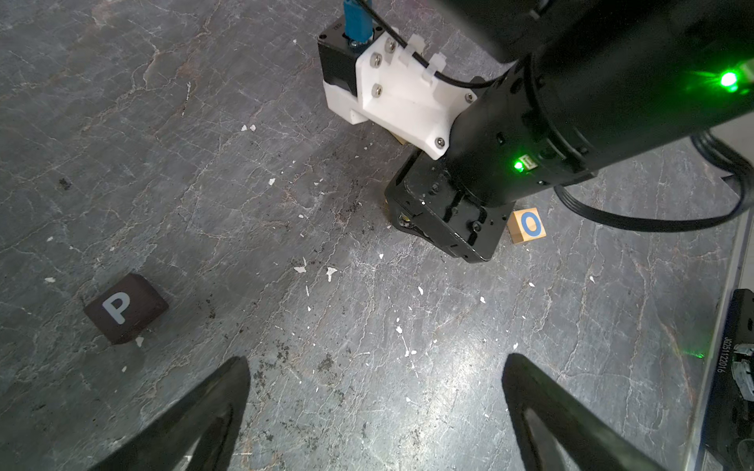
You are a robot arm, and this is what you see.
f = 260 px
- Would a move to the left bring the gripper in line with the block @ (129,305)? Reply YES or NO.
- YES
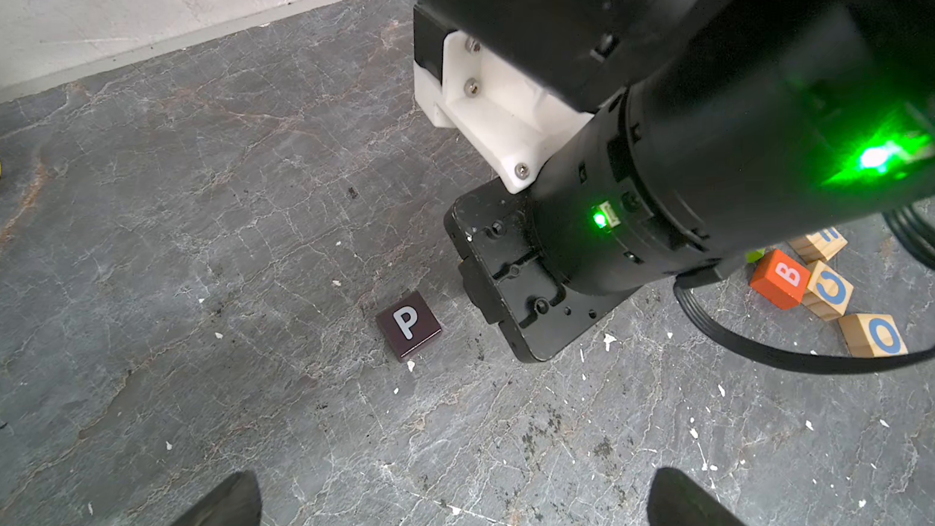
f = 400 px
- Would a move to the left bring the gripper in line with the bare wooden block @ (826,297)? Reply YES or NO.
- NO
